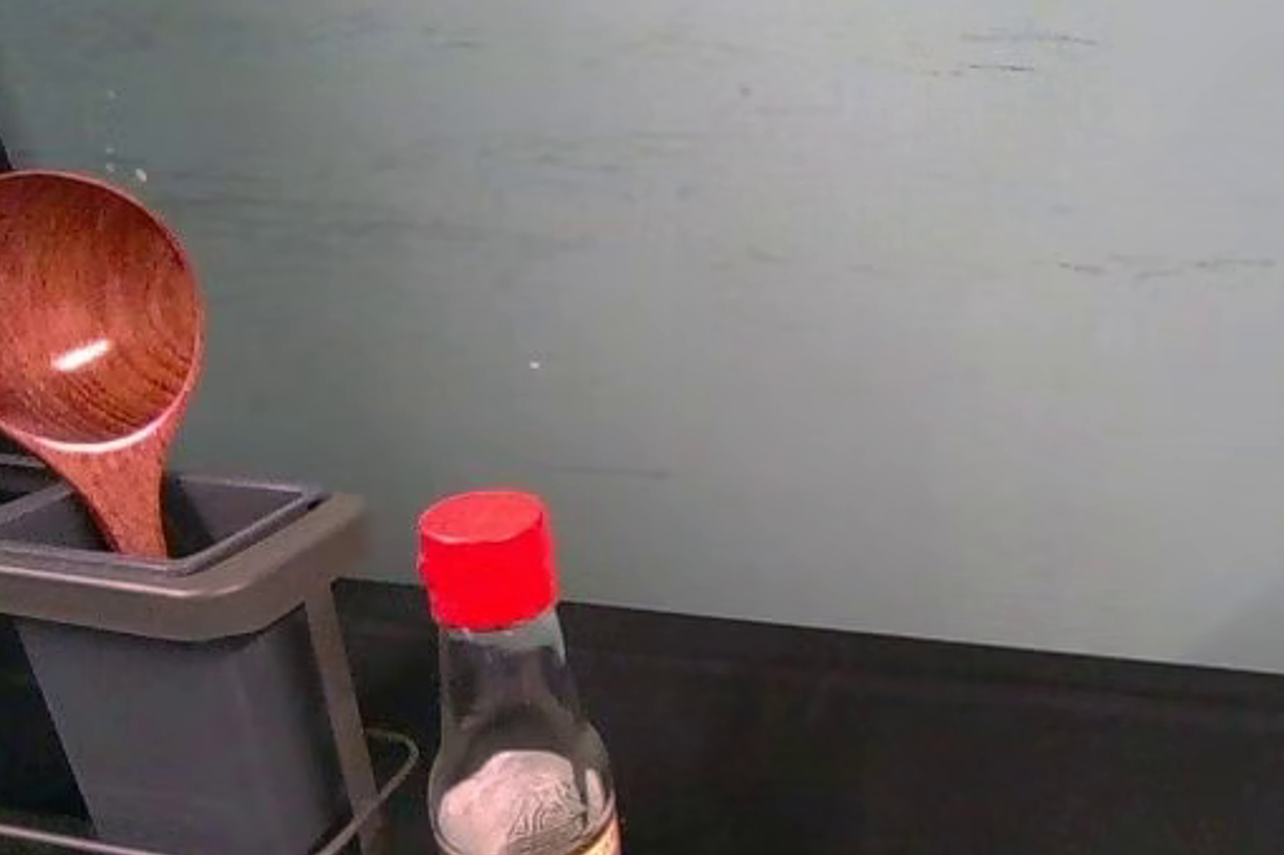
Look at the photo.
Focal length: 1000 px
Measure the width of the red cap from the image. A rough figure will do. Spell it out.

Three centimetres

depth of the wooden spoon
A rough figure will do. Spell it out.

Twenty-five centimetres

